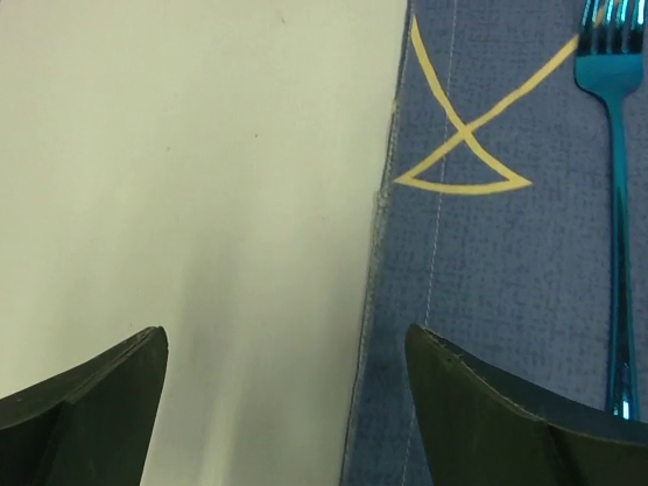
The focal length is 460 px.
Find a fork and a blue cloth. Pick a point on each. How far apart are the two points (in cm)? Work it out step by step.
Fork: pixel (610, 35), depth ~ 18.3 cm
Blue cloth: pixel (491, 255), depth ~ 17.3 cm
Difference in the image plane ~ 10.5 cm
Depth difference = 18.3 - 17.3 = 1.0 cm
Straight-line distance = sqrt(difference in the image plane**2 + depth difference**2) = sqrt(10.5**2 + 1.0**2) = 10.5 cm
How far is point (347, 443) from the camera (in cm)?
16.5
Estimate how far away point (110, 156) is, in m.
0.224
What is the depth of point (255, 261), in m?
0.193
